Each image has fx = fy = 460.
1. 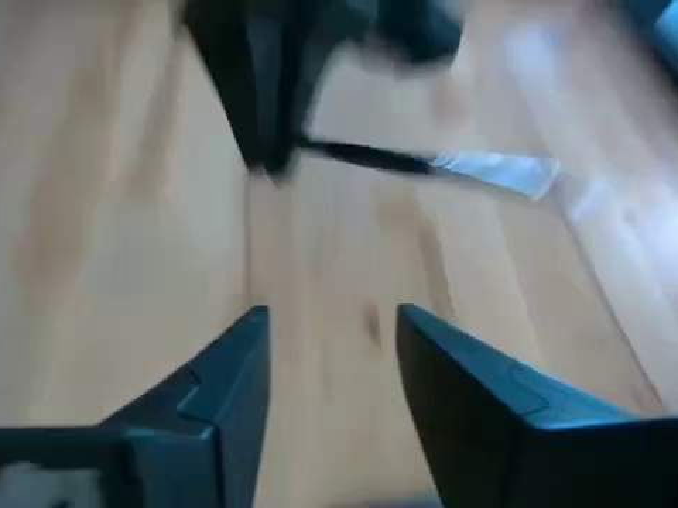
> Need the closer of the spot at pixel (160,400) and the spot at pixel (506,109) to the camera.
The spot at pixel (160,400).
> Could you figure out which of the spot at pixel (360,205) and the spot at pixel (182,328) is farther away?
The spot at pixel (360,205).
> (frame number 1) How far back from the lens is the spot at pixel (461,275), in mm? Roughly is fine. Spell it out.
Two hundred eighty-two millimetres.
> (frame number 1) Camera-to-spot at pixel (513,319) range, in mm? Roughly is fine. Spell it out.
Two hundred seventy-one millimetres.
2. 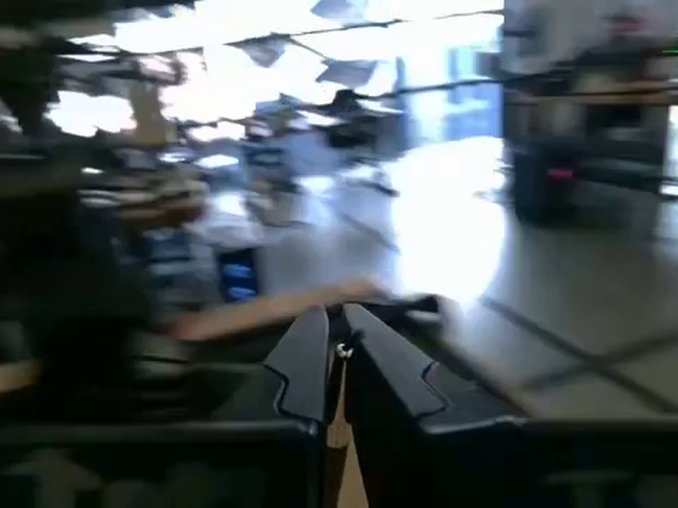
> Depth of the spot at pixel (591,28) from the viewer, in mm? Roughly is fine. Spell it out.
Three thousand three hundred forty-seven millimetres.
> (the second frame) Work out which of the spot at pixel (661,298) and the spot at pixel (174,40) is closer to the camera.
The spot at pixel (661,298).
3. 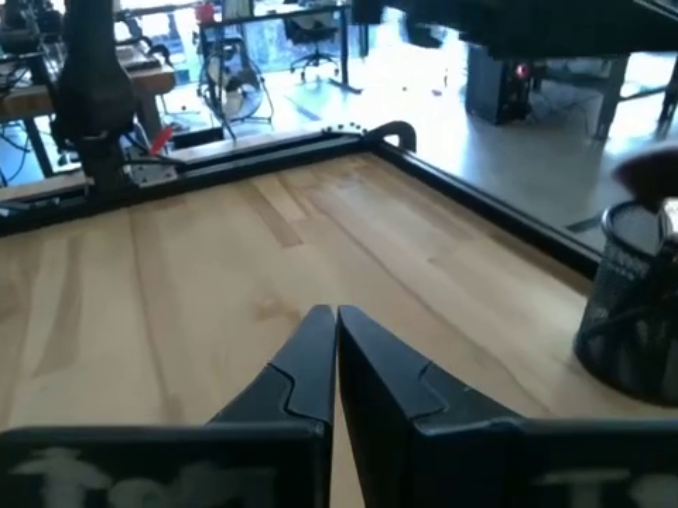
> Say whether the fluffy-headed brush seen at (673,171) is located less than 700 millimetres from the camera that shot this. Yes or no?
Yes.
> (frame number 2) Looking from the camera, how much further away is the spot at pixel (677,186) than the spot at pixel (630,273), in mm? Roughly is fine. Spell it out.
Five hundred thirteen millimetres.
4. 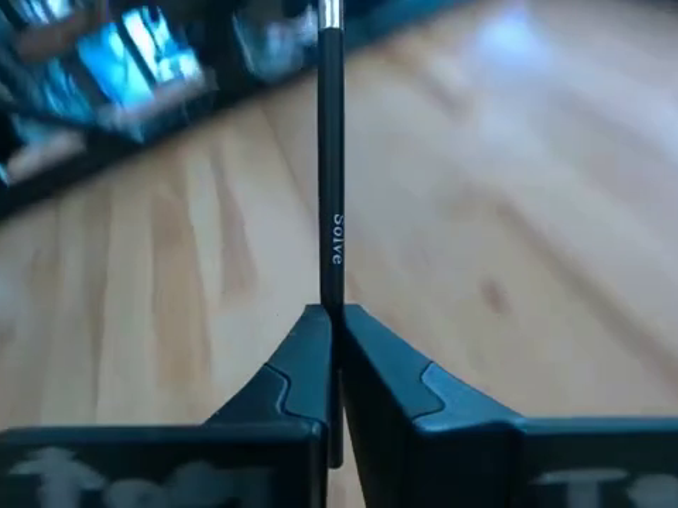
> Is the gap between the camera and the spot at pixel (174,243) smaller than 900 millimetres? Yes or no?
Yes.
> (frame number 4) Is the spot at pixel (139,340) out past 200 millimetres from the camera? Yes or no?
Yes.
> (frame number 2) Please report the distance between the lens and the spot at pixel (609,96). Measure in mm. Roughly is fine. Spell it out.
Three thousand twelve millimetres.
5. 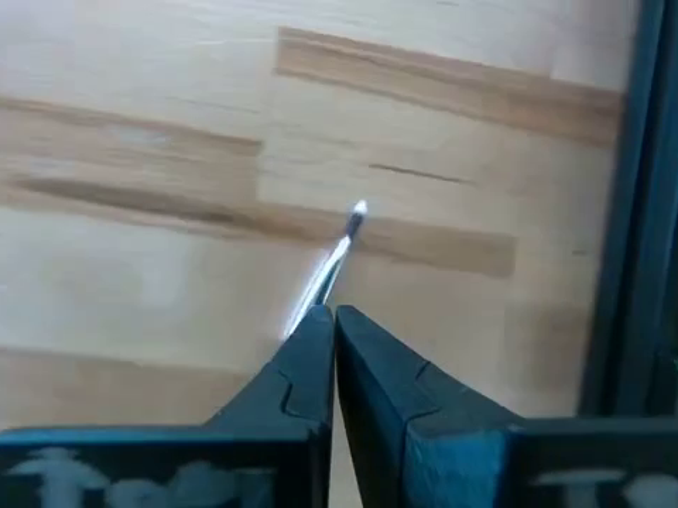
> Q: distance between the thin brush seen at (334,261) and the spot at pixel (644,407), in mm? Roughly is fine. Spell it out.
Eighty-six millimetres.
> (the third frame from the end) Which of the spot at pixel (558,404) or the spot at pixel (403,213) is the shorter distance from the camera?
The spot at pixel (558,404).
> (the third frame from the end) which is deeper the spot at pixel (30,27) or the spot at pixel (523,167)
The spot at pixel (523,167).
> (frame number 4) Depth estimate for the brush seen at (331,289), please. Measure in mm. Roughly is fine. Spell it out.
One hundred four millimetres.
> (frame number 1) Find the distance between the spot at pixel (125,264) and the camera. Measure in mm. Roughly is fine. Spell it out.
Two hundred sixty millimetres.
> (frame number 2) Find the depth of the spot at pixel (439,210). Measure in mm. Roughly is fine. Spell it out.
Three thousand eight hundred seventy-eight millimetres.
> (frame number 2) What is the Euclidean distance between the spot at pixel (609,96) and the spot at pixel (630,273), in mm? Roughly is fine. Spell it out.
One thousand two hundred ten millimetres.
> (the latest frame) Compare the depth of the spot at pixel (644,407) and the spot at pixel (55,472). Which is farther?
The spot at pixel (644,407).
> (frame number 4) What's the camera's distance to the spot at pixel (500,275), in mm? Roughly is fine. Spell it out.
Two hundred seventy-eight millimetres.
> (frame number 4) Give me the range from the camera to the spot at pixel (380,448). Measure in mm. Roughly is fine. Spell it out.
Seventy-four millimetres.
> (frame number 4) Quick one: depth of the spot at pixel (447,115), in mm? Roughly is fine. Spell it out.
Three hundred ninety-nine millimetres.
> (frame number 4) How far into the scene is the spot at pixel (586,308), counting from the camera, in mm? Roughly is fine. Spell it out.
Two hundred fifty millimetres.
